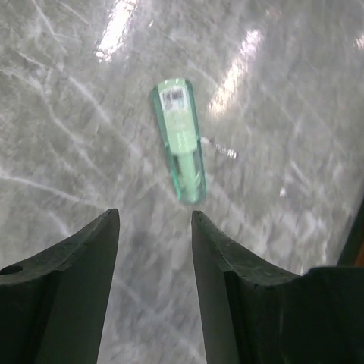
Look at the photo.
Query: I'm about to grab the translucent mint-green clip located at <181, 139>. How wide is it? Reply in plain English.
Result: Close to 0.026 m.
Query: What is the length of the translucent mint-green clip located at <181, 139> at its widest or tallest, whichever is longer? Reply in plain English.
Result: Approximately 0.087 m.
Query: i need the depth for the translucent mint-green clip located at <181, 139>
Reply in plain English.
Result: Approximately 0.201 m.
